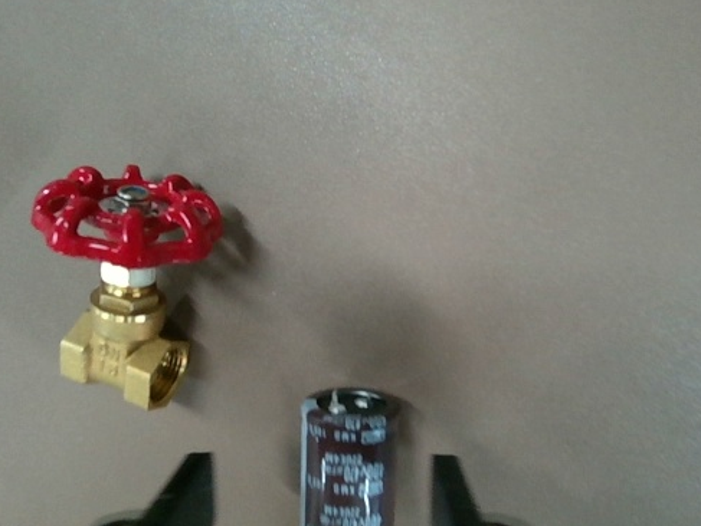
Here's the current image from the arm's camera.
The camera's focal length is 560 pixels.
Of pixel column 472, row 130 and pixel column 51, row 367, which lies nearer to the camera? That would be pixel column 472, row 130.
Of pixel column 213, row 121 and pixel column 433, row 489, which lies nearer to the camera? That would be pixel column 433, row 489.
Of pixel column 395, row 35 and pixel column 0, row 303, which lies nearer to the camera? That would be pixel column 395, row 35.
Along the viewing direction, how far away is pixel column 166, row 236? It's roughly 17.2cm from the lens.
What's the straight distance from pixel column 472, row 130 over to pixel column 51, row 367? The distance is about 17.4cm.
